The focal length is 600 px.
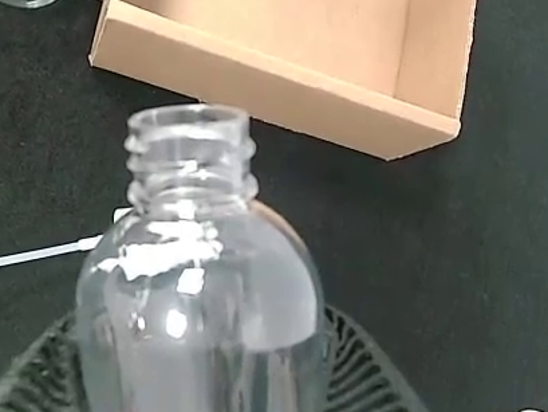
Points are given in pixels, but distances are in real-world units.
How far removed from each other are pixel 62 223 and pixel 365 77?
0.515 ft

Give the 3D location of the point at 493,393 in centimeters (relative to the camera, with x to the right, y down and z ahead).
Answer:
(11.0, 9.4, 30.4)

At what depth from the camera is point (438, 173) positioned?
0.309m

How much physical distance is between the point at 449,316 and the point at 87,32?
21.3 cm

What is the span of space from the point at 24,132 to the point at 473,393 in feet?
0.790

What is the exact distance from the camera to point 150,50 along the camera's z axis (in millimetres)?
225

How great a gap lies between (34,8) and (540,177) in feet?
0.863

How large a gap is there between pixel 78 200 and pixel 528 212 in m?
0.230

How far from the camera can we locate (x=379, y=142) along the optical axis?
0.911 feet

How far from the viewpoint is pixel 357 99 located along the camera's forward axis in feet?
0.777

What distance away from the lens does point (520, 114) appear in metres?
0.331

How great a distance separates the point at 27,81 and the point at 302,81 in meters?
0.110

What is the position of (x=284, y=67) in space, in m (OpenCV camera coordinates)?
(0.004, -0.051, 0.227)

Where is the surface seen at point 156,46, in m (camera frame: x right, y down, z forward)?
(-0.042, -0.057, 0.219)

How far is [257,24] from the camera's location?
28.2cm

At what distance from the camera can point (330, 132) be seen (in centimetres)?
27.7

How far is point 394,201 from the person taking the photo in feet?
0.975

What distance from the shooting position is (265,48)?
281 mm
